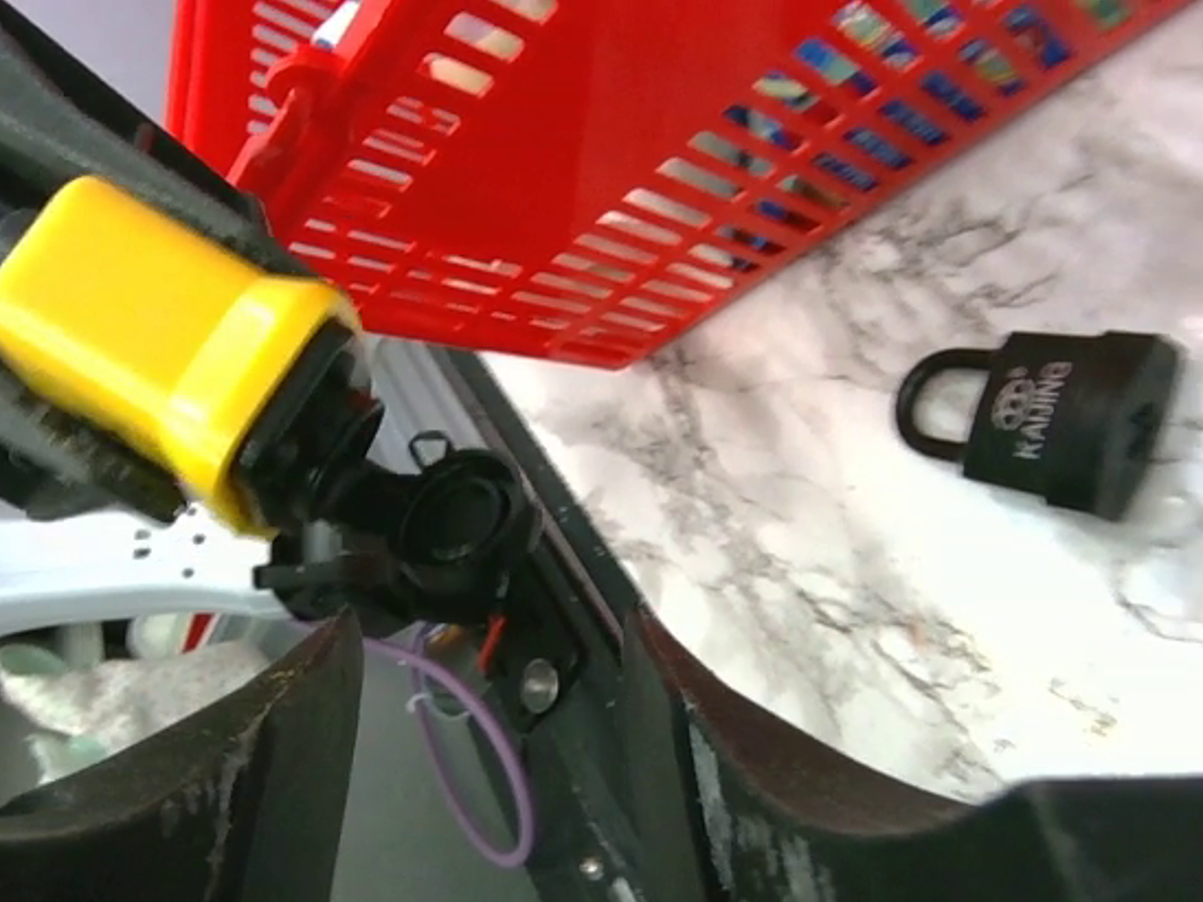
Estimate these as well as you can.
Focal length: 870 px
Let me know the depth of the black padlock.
about 261 mm
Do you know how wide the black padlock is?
about 50 mm
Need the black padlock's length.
about 81 mm
